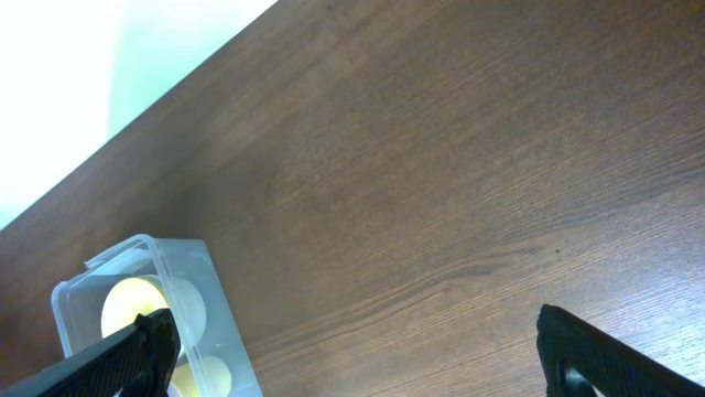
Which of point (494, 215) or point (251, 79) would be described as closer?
point (494, 215)

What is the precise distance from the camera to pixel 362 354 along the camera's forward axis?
0.405 m

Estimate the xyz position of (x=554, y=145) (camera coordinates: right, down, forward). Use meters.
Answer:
(0.202, -0.051, 0.350)

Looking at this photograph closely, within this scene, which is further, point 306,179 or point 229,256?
point 229,256

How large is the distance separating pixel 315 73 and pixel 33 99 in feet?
1.172

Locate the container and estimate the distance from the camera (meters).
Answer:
(210, 289), 0.461 meters

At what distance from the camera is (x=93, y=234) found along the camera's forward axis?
571 millimetres

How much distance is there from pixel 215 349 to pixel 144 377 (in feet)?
1.256

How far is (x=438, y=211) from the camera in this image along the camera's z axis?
0.384 metres

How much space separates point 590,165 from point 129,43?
0.533 meters

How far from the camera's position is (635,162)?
0.326m

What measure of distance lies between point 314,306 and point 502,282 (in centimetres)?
21.3

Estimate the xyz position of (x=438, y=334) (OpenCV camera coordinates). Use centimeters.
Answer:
(9.5, 14.6, 37.7)

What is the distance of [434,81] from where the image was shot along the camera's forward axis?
1.294 feet

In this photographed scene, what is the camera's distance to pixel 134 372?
0.081 metres

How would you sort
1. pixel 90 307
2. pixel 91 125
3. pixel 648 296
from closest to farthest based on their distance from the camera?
pixel 648 296, pixel 90 307, pixel 91 125

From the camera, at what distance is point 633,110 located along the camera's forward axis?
0.329 meters

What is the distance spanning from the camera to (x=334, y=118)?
1.423 feet
